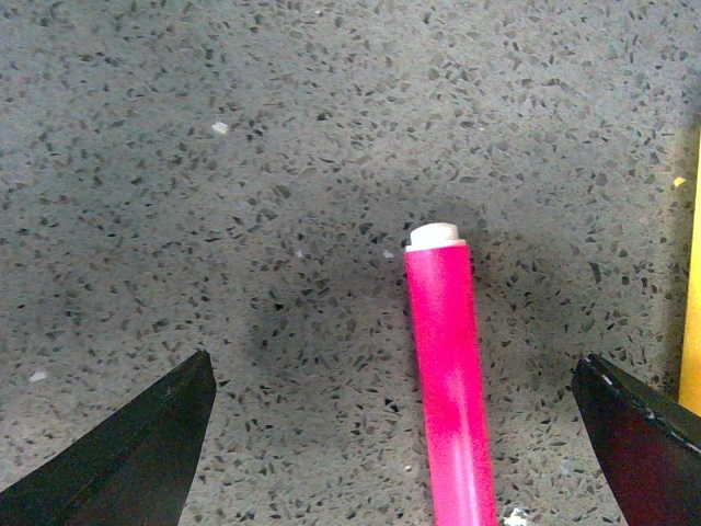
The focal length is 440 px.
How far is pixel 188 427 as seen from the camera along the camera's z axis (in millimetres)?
89

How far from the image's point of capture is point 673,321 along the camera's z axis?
111 millimetres

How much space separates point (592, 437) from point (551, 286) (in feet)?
0.120

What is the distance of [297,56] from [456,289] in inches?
2.80

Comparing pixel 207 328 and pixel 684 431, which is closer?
pixel 684 431

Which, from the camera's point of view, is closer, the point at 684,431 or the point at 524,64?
the point at 684,431

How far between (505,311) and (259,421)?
69 millimetres

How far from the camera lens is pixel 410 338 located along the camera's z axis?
111 mm

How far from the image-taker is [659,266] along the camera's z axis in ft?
0.365

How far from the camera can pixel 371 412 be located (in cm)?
11.0

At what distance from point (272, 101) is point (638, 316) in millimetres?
109

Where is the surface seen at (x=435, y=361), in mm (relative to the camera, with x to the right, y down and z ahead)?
(19, 21, 98)

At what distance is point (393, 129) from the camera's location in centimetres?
11.1

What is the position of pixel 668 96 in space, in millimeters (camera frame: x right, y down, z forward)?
(82, -44, 112)

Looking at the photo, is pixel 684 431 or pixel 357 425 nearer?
pixel 684 431

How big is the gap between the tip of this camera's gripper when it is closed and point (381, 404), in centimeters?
1.6

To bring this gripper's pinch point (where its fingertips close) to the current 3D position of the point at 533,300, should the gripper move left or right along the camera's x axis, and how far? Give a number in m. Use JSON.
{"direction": "right", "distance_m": 0.039}

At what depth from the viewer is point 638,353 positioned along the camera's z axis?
111mm

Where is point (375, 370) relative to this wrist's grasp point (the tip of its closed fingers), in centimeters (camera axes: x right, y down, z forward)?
(-0.2, 0.3, 1.0)

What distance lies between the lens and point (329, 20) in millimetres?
111

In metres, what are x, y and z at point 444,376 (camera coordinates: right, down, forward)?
(0.021, 0.024, 0.098)

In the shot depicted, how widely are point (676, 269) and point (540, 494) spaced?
68 mm

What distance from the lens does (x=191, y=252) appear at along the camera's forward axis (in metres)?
0.110

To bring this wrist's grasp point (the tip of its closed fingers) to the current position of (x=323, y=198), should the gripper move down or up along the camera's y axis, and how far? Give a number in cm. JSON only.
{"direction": "up", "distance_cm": 4.0}
